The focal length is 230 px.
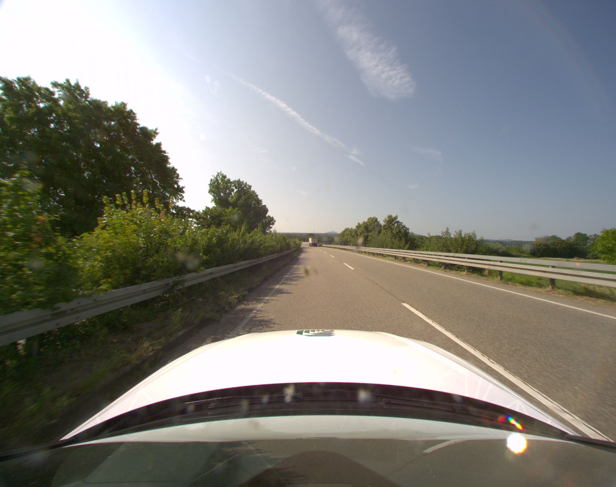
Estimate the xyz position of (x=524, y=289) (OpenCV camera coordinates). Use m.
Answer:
(6.40, 1.42, 6.97)

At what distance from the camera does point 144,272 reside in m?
4.83

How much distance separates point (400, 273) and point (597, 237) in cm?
990

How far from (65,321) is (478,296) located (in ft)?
27.2

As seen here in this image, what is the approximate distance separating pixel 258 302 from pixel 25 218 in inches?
170

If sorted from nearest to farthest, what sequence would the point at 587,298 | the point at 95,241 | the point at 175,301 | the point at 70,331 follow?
the point at 70,331 < the point at 95,241 < the point at 175,301 < the point at 587,298

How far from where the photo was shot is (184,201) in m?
29.8

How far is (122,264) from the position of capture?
397 cm

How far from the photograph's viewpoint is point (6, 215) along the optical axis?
2.59m

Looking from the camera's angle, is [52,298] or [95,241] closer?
[52,298]

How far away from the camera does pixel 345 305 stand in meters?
5.65

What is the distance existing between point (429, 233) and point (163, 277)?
21.7m

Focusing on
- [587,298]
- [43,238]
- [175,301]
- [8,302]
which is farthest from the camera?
[587,298]

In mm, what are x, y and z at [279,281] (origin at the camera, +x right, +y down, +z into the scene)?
(-1364, 1606, 9607)

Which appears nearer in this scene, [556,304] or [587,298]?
[556,304]

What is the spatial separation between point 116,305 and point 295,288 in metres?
5.30

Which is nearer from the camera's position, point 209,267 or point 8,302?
point 8,302

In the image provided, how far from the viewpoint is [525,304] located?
17.8ft

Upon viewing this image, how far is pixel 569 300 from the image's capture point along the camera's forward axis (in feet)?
18.7

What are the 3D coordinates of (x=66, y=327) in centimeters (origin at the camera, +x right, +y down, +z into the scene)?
(-319, 110, 299)

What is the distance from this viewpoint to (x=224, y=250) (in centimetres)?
861

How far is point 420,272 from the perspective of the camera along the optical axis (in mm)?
11133

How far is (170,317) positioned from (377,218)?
62310 mm
